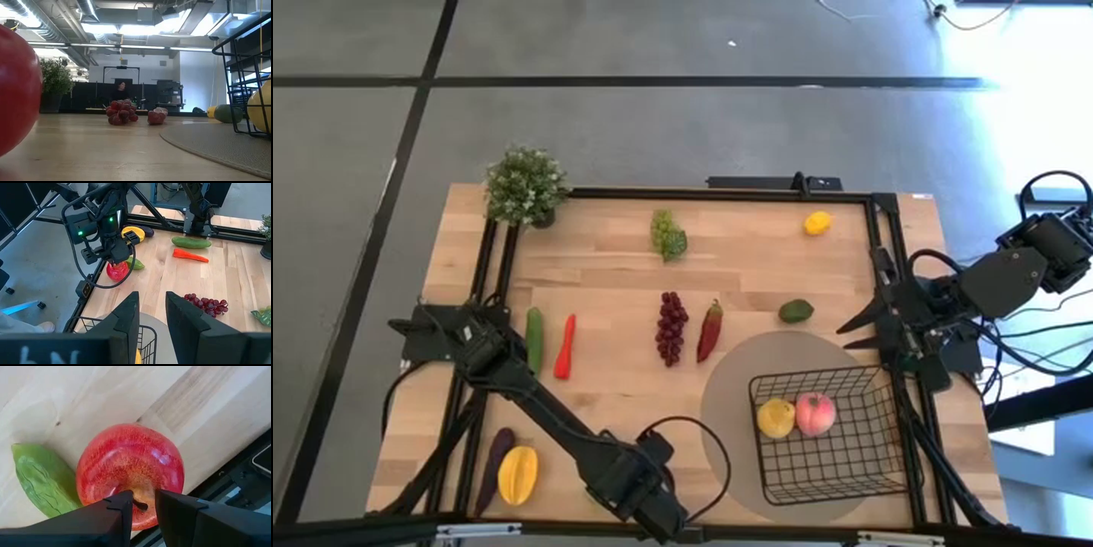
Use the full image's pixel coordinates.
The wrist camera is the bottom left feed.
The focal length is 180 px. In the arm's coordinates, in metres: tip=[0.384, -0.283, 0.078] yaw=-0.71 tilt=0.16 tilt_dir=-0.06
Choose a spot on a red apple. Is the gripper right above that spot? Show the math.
Red apple: at (129, 471)
Going straight down, the gripper lands at: (141, 498)
Gap right in the image ≈ -0.007 m
Gap up in the image ≈ 0.015 m
Image right, in the arm's axes = (cos(yaw), sin(yaw)) = (cos(-0.71), sin(-0.71)) = (0.758, -0.652)
Image up, in the arm's axes = (-sin(yaw), cos(yaw)) = (0.652, 0.758)
Move = gap right × image right + gap up × image up = -0.007 × (0.758, -0.652) + 0.015 × (0.652, 0.758) = (0.004, 0.016) m
New position = tip + move = (0.384, -0.283) + (0.004, 0.016) = (0.388, -0.267) m
Distance to move = √(0.004² + 0.016²) = 0.016 m
Lined up (within 0.02 m)? 0.016 < 0.02, so yes
